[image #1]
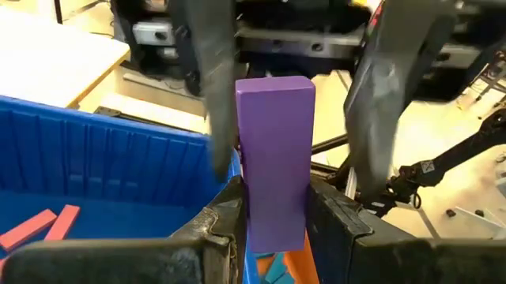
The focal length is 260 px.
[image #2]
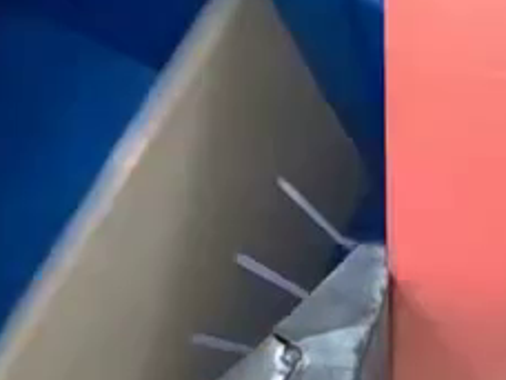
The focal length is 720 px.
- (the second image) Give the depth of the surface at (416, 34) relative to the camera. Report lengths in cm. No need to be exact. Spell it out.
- Nine centimetres
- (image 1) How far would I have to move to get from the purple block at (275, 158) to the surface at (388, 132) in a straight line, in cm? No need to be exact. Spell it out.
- Five centimetres
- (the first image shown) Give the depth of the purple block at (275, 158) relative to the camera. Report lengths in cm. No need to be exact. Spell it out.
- Nine centimetres
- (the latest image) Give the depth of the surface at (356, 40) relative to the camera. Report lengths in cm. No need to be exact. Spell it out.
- Nineteen centimetres
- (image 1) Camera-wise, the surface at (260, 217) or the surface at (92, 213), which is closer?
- The surface at (260, 217)
